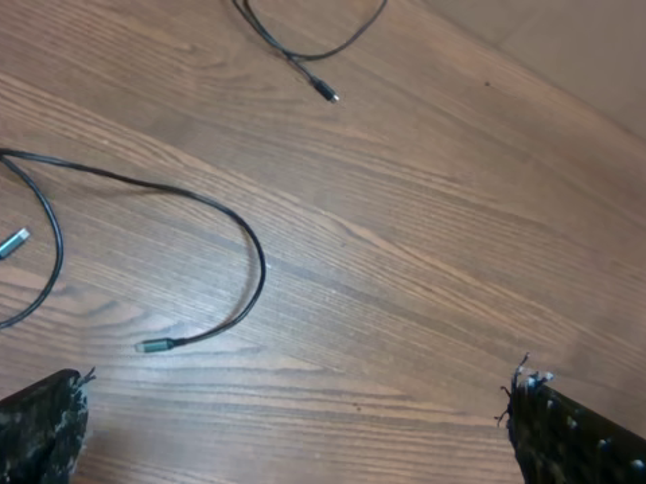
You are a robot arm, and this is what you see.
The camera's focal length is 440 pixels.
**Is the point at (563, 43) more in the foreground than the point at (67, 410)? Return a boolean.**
False

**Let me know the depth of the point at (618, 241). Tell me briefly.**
Somewhere near 69.7 cm.

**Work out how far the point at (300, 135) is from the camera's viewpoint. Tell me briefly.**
Depth: 50.0 cm.

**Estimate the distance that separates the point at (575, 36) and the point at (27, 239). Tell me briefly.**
Estimated: 73.9 cm.

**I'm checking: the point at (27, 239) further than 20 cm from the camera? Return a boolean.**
True

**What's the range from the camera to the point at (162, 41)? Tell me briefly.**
Somewhere near 45.7 cm.

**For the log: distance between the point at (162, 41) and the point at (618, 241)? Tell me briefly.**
Just about 70.9 cm.

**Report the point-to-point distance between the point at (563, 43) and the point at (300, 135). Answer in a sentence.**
It comes to 44.6 cm.

